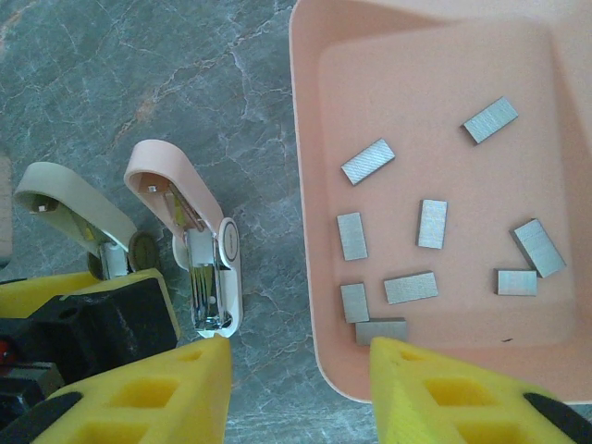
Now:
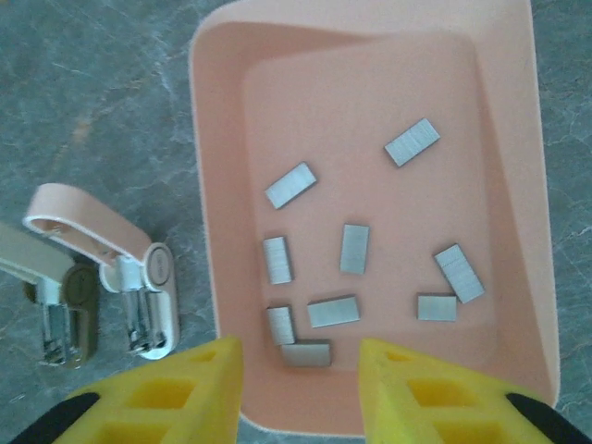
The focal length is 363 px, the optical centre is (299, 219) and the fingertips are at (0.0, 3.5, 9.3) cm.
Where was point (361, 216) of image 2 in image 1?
[439, 192]
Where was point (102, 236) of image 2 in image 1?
[192, 199]
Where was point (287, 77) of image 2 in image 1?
[364, 57]
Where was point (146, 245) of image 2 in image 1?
[220, 218]
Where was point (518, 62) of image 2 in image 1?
out of view
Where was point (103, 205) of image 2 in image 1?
[193, 169]
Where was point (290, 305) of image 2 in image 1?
[365, 282]
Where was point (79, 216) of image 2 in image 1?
[177, 174]
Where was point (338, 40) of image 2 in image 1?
[416, 23]
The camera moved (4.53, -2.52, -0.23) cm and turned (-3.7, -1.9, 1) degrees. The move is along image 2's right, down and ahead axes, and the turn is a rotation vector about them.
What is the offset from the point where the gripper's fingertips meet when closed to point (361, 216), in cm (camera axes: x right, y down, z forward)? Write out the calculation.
Match in image 1: (439, 192)
Lens distortion: small
Without the rotation = (439, 192) rotated by (3.7, 1.9, -1) degrees = (453, 165)
Shift in x = 453 - 361 = 92 px
Pixels from centre = 453 - 299 = 154 px
Depth = (focal length * move right - pixels from centre * move ahead) / shift = (363 * 4.53 - 154 * (-0.23)) / 92 = (1644.39 - (-35.42)) / 92 = 1679.81 / 92 = 18.3 cm
Right of the camera = (x - centre x) * depth / focal length = (361 - 299) * 18.3 / 363 = 3.1 cm
Down from the camera = (y - centre y) * depth / focal length = (216 - 219) * 18.3 / 363 = -0.2 cm
Offset = (right, down, depth) - fingertips = (3.1, -0.2, 18.3) - (0.0, 3.5, 9.3) = (3.1, -3.7, 9.0) cm
Between the fingers? no
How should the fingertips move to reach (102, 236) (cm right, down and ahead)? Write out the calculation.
Match in image 1: (192, 199)
Lens distortion: small
Without the rotation = (192, 199) rotated by (3.7, 1.9, -1) degrees = (204, 177)
Shift in x = 204 - 102 = 102 px
Pixels from centre = 204 - 299 = -95 px
Depth = (focal length * move right - pixels from centre * move ahead) / shift = (363 * 4.53 - (-95) * (-0.23)) / 102 = (1644.39 - 21.85) / 102 = 1622.54 / 102 = 15.9 cm
Right of the camera = (x - centre x) * depth / focal length = (102 - 299) * 15.9 / 363 = -8.6 cm
Down from the camera = (y - centre y) * depth / focal length = (236 - 219) * 15.9 / 363 = 0.7 cm
Offset = (right, down, depth) - fingertips = (-8.6, 0.7, 15.9) - (0.0, 3.5, 9.3) = (-8.6, -2.8, 6.6) cm
Between the fingers? no
